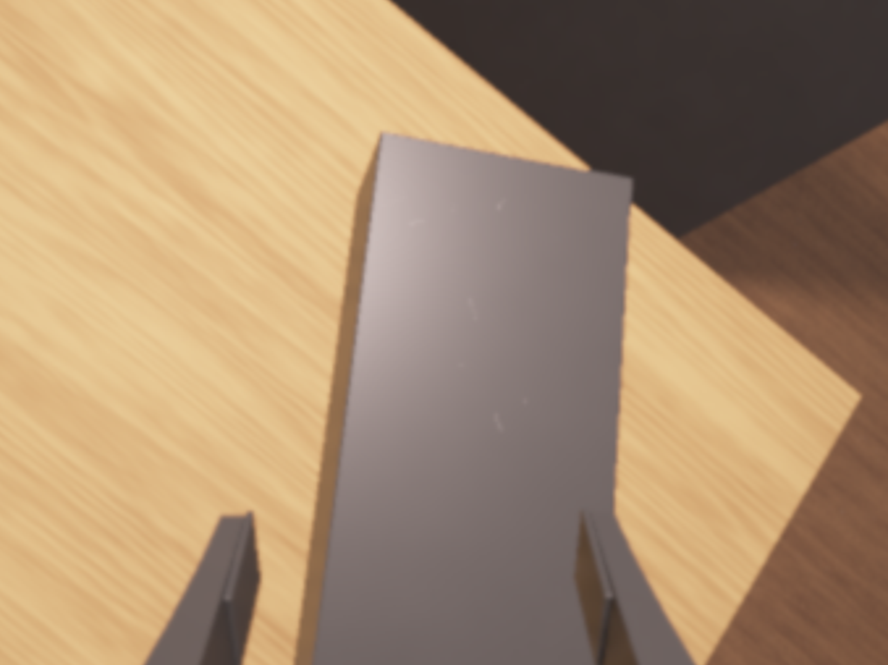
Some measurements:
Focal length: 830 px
How far away does the box at pixel (464,462) sit from the point where this was shot?
a: 0.31 m b: 0.45 m
-> a: 0.31 m
The box at pixel (464,462) is on the left or the right of the end effector?
a: left b: right
-> b: right
tcp to the spot at (9,129) along the approach axis, how far
a: 0.39 m b: 0.28 m
-> b: 0.28 m
